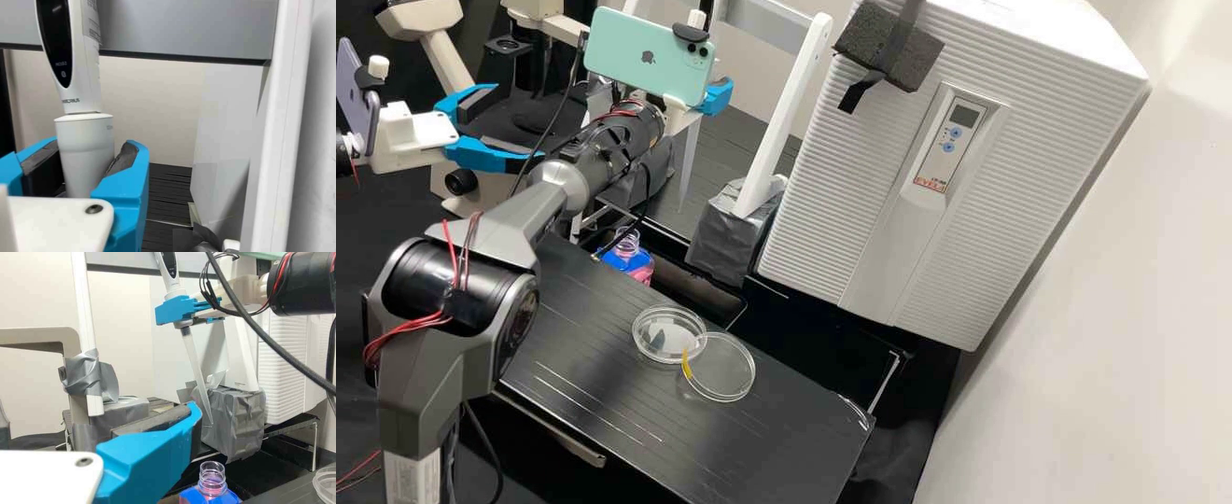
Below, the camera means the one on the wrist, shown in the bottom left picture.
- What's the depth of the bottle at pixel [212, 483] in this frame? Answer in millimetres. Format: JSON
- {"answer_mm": 315}
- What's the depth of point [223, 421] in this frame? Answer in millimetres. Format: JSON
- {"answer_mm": 419}
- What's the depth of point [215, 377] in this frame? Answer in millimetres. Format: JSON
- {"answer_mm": 494}
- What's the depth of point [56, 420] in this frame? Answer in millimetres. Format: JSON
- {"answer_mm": 1035}
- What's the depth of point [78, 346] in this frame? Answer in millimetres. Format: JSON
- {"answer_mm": 321}
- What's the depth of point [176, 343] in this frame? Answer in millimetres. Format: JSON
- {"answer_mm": 630}
